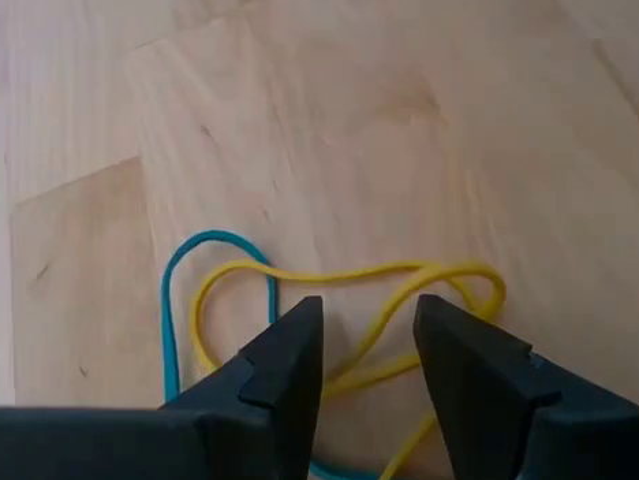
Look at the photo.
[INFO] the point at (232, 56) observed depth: 5.8 inches
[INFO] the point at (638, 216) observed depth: 4.1 inches
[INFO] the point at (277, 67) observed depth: 5.6 inches
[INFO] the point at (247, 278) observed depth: 4.7 inches
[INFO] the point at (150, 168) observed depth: 5.5 inches
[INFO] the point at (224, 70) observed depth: 5.7 inches
